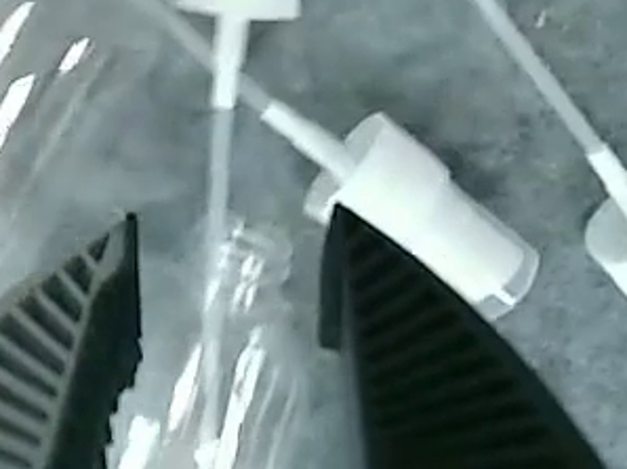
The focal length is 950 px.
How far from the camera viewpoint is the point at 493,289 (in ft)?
0.627

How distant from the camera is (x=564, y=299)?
20.6cm

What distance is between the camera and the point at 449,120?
0.615 feet

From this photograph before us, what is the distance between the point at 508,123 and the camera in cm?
18.8

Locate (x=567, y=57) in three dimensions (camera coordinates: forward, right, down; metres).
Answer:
(0.183, 0.048, -0.034)

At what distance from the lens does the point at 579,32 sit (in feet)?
0.593

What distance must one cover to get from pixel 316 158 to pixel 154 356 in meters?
0.065

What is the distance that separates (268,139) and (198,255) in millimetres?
30

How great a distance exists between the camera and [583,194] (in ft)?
0.643

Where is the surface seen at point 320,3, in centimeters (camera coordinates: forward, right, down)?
(17.6, 0.2, -4.4)

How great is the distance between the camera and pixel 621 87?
186 mm

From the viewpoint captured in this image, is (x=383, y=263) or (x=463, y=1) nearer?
(x=383, y=263)

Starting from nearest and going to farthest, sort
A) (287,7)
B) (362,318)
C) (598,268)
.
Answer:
(362,318) < (287,7) < (598,268)

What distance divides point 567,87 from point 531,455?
4.35 inches

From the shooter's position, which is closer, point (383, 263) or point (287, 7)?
point (383, 263)

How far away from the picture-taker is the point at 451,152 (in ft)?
0.625

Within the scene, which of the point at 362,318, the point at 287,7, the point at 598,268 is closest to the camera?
the point at 362,318

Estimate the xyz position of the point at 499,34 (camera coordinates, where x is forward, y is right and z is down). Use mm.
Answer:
(180, 35, -38)

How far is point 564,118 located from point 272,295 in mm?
70

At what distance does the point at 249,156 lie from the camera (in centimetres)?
19.0

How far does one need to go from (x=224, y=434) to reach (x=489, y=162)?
87 mm

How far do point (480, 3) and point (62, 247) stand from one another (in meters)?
0.099

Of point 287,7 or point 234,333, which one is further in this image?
point 234,333
